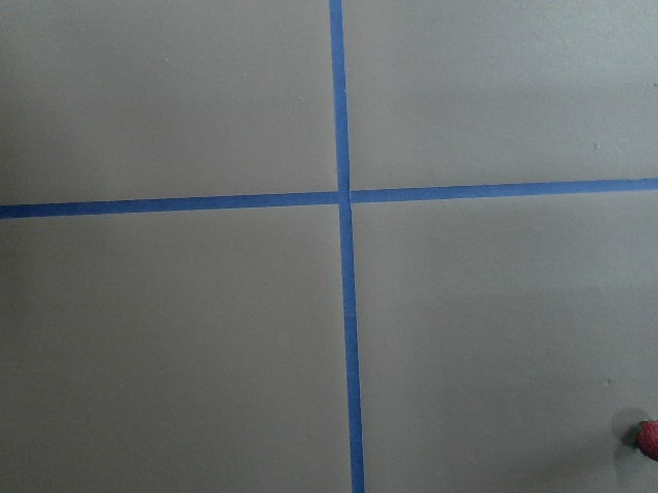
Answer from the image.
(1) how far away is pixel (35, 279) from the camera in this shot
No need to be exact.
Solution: 37 centimeters.
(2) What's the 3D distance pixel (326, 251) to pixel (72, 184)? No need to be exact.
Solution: 20 centimeters.
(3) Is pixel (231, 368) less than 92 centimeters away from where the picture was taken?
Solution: Yes.
